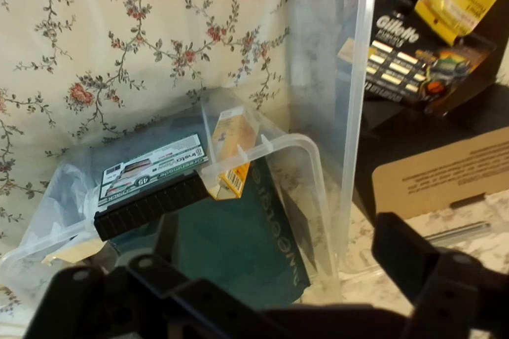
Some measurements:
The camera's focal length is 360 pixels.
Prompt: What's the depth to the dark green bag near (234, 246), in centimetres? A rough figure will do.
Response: The depth is 52 cm.

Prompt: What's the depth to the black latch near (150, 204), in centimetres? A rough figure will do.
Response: The depth is 39 cm.

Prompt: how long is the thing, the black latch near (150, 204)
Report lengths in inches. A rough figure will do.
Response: 5 in end to end.

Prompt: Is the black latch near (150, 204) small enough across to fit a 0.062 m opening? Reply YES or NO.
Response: YES

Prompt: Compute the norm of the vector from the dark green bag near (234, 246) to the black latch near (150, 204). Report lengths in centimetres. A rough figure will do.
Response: About 18 cm apart.

